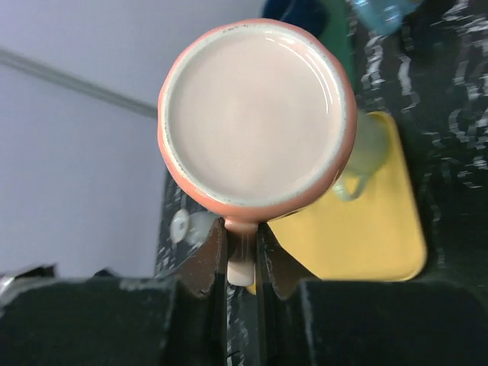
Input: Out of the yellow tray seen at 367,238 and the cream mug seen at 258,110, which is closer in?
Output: The cream mug
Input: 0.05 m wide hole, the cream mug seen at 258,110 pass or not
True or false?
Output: False
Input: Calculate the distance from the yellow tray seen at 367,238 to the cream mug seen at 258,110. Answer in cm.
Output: 32.0 cm
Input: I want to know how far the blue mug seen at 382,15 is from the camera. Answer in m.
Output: 0.374 m
